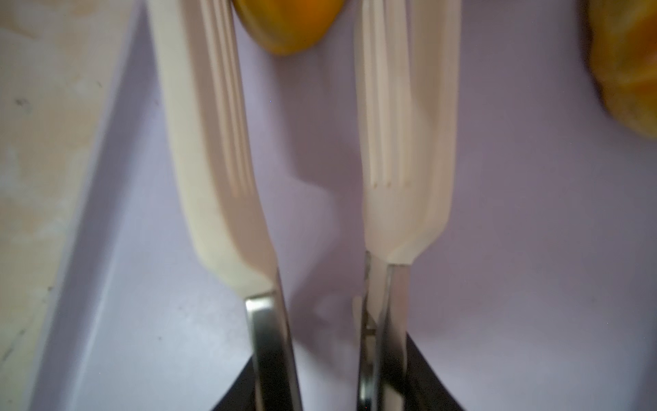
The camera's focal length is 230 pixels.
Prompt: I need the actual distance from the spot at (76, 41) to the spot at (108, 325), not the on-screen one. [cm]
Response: They're about 11 centimeters apart.

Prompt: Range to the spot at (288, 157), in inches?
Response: The depth is 4 inches.

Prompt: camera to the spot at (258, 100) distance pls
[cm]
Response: It's roughly 9 centimeters from the lens.

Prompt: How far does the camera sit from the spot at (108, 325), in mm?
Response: Around 95 millimeters.

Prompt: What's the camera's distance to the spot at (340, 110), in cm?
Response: Close to 10 centimeters.

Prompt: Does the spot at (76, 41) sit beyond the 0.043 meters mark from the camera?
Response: Yes

